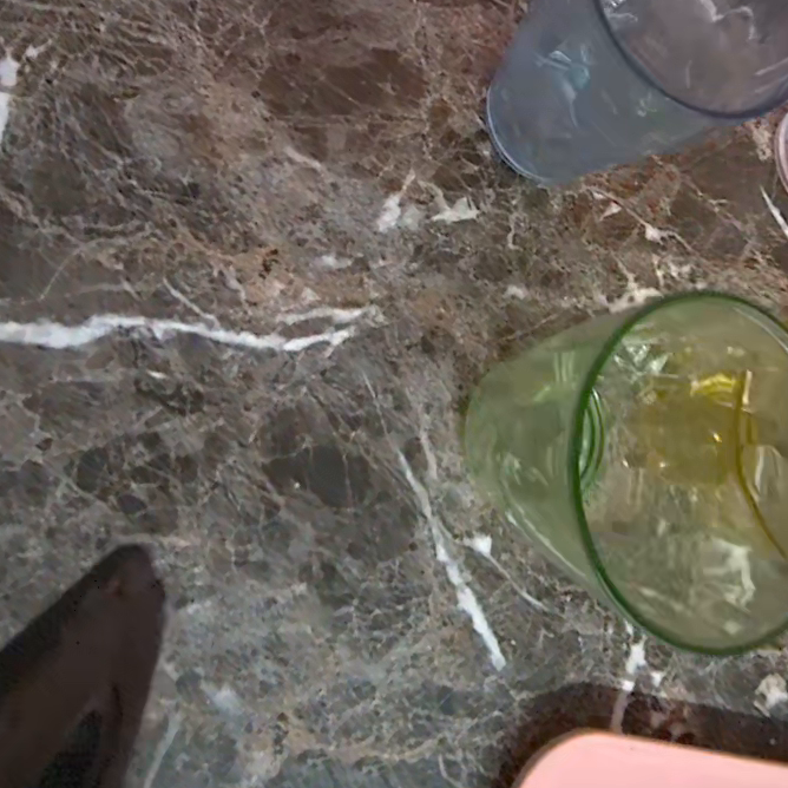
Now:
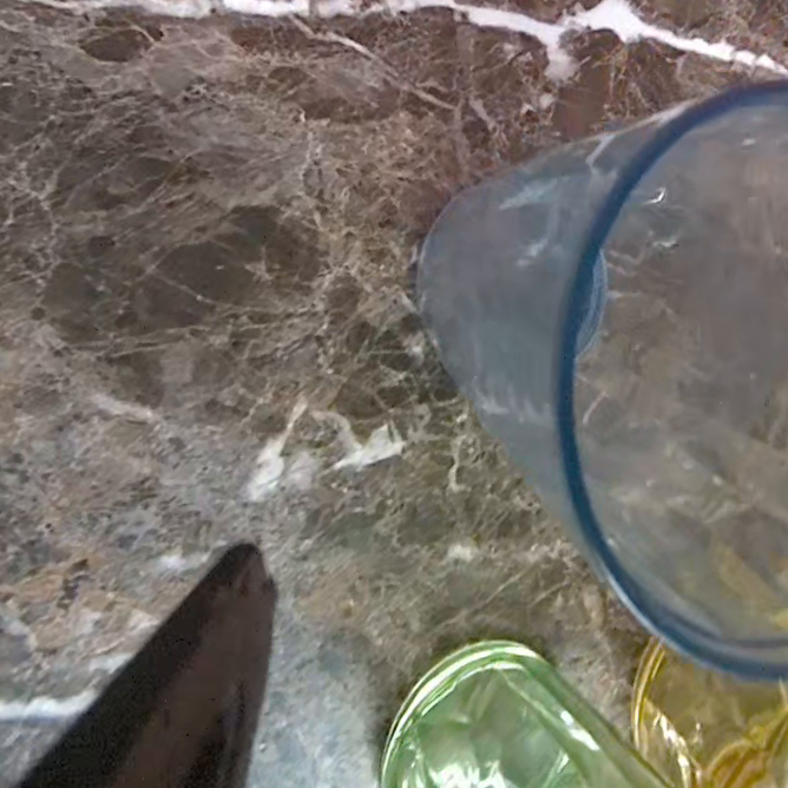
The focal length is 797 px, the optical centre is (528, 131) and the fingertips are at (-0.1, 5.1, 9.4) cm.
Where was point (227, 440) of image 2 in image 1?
[365, 189]
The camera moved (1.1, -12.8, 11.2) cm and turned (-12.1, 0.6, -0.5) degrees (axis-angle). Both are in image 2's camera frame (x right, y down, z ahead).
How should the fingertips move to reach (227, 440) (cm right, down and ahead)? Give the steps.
In image 1: (365, 189)
Lens distortion: small
With the camera's turn undone = (365, 189) rotated by (12.1, -0.6, 0.5) degrees = (355, 18)
Shift in y = 18 − 440 = -422 px
Pixels from centre = 18 − 131 = -113 px
Depth = (focal length × move down − pixels from centre × move ahead) ÷ shift = (797 × (-12.8) − (-113) × 11.2) ÷ (-422) = (-10201.6 − (-1265.6)) ÷ (-422) = -8936 ÷ (-422) = 21.2 cm
Right of the camera ≈ -8.0 cm
Down from the camera ≈ 7.7 cm
From the fingertips = (right, down, depth) − fingertips = (-8.0, 7.7, 21.2) − (-0.1, 5.1, 9.4) = (-7.9, 2.6, 11.8) cm
Between the fingers? no
